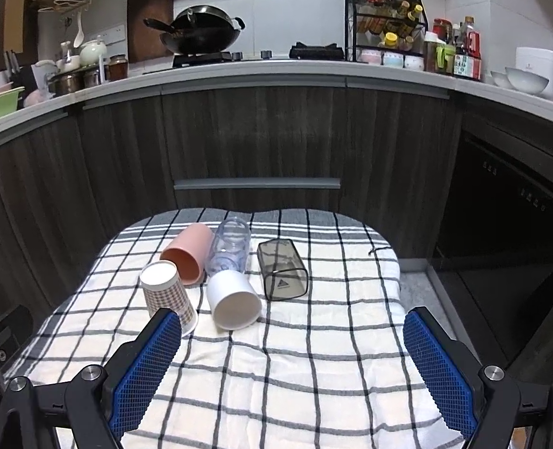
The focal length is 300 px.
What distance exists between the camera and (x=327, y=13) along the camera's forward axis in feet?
3.761

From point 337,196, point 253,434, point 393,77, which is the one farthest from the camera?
point 337,196

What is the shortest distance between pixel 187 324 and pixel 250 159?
0.688m

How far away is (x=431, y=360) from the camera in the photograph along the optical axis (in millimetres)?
82

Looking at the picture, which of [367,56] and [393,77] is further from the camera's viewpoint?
[367,56]

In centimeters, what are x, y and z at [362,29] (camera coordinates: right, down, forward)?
(38.2, -90.5, 110.8)

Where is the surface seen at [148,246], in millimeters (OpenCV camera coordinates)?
(-267, 45, 574)

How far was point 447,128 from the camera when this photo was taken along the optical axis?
84.6 centimetres

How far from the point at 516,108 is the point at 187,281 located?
0.834 meters

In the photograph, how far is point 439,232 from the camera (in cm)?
101.6

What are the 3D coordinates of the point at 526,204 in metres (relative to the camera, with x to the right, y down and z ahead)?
(0.586, -0.052, 0.510)

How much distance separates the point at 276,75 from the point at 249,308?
71.6 cm

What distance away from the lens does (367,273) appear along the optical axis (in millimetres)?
486

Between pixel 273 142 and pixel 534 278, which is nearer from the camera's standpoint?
pixel 534 278

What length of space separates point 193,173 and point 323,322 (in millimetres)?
773

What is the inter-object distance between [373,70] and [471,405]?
35.98 inches

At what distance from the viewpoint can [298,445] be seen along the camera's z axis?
9.57 inches

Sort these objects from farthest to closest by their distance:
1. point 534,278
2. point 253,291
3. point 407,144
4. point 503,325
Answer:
point 407,144, point 503,325, point 534,278, point 253,291

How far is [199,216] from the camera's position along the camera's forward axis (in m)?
0.682

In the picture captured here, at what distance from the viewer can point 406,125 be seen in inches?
33.99

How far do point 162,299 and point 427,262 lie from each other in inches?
43.40

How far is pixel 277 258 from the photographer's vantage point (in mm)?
445

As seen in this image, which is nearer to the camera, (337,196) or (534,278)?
(534,278)
